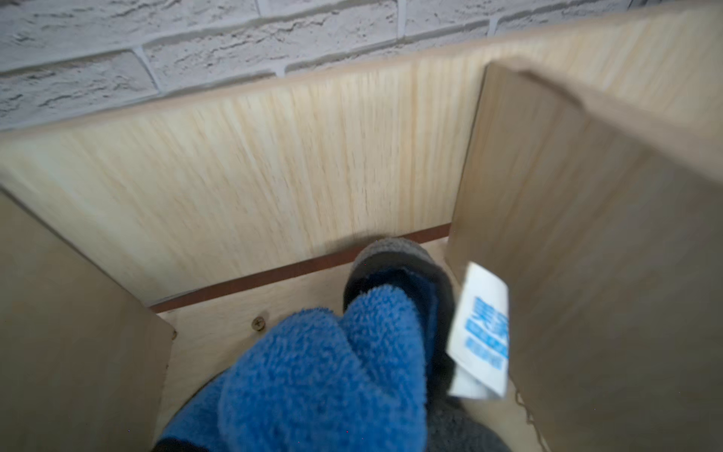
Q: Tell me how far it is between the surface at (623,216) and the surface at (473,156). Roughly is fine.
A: That's roughly 6 centimetres.
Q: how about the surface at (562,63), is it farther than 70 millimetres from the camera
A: yep
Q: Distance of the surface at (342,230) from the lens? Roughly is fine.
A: It's about 15 centimetres away.
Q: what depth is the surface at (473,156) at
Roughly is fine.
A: Roughly 12 centimetres from the viewpoint.
